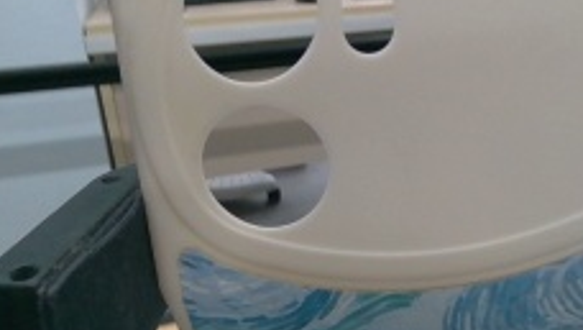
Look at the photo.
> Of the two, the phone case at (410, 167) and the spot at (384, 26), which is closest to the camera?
the phone case at (410, 167)
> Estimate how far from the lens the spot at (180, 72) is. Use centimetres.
7.4 cm
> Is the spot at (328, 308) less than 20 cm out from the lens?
yes
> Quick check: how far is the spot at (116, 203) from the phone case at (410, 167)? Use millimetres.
42 mm
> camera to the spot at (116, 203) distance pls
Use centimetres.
8.3 cm
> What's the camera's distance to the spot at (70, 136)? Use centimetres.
135.1 cm
